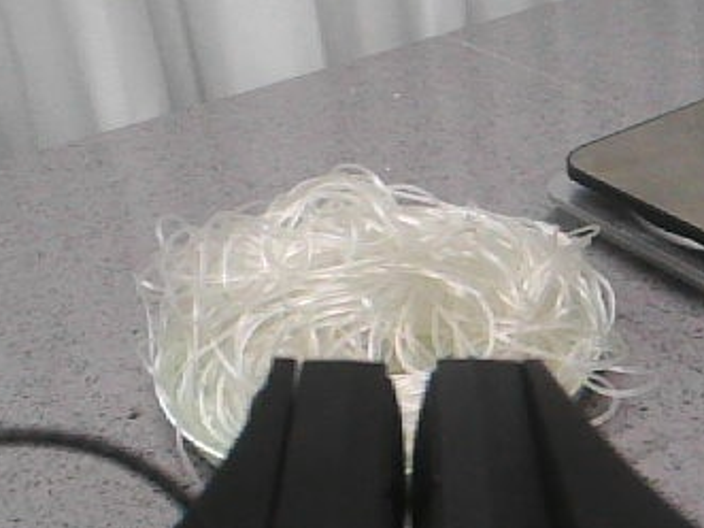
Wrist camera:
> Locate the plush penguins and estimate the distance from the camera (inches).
This photo doesn't show any plush penguins.
> Give me the depth of the vermicelli near [369, 290]. In inches, please.
Roughly 14.6 inches.
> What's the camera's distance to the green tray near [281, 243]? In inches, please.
This photo doesn't show any green tray.
> Which has the larger distance to the camera, the surface at [96, 228] or the surface at [49, 28]?
It's the surface at [49, 28].
> Depth order question: does the surface at [371, 26] come after the surface at [598, 522] going away from the camera? Write 1 for yes and 0 for no.
1
